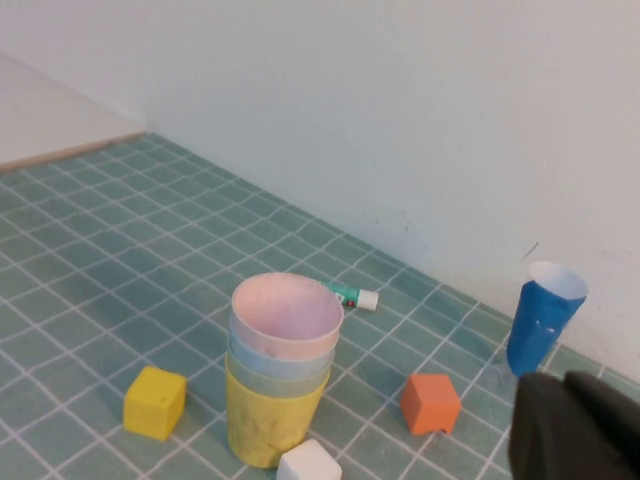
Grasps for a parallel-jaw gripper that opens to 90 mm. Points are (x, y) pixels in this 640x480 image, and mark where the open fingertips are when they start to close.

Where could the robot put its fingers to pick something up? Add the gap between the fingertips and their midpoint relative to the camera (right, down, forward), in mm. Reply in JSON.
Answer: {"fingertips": [[398, 419], [460, 420]], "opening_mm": 57, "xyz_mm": [102, 150, 528]}

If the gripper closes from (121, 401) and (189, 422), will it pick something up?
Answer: Yes

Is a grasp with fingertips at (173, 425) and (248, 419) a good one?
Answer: No

